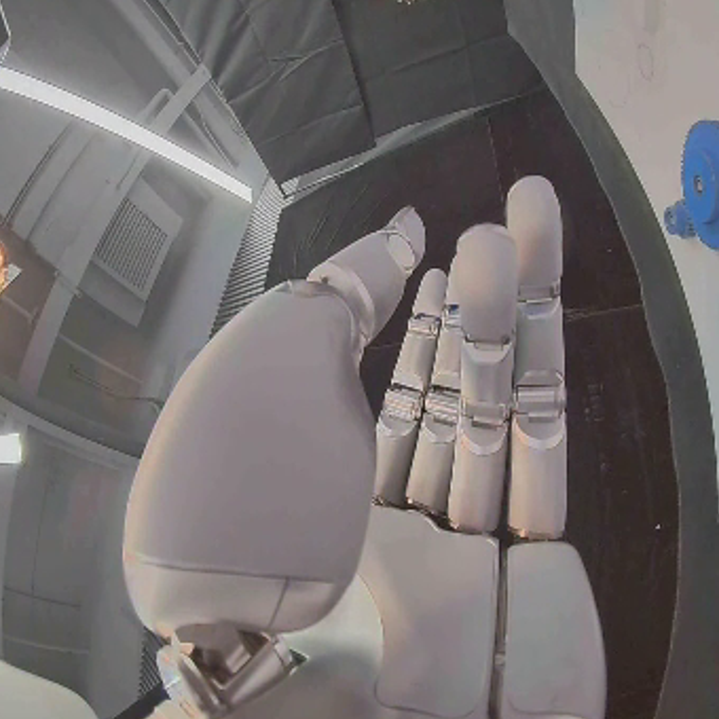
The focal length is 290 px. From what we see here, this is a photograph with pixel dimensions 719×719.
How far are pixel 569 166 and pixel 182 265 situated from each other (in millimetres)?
1957

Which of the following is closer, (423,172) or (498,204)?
(498,204)

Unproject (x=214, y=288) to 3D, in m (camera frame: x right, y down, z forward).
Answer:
(-0.888, -0.342, 1.609)

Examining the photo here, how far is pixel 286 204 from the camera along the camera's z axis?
1.369 meters

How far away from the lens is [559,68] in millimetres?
265

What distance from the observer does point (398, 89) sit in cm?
93.4

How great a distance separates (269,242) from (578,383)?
4.275 ft

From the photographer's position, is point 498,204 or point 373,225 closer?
point 498,204

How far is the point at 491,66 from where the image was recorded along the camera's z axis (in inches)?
31.02

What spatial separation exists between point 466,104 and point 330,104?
1.812 ft

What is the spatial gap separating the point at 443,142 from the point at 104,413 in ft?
6.165

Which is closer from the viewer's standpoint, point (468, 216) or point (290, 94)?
point (468, 216)

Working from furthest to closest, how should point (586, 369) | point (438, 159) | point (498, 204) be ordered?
point (438, 159) > point (498, 204) > point (586, 369)

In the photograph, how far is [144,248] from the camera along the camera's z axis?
1.357 meters

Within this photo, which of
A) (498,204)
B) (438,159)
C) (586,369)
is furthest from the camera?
(438,159)

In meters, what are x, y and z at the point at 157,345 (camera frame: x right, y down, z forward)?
(-1.149, -0.050, 1.399)

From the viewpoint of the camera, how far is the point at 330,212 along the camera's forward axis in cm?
112.7

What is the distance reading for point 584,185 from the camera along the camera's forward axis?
60.6 centimetres

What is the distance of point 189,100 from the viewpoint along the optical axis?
1516 millimetres

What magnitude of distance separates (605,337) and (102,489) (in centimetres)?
202.8

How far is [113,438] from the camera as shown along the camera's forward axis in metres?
1.153

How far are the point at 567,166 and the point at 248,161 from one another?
2.067 metres

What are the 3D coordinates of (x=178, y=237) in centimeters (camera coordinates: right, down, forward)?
(-114.6, -60.9, 154.2)
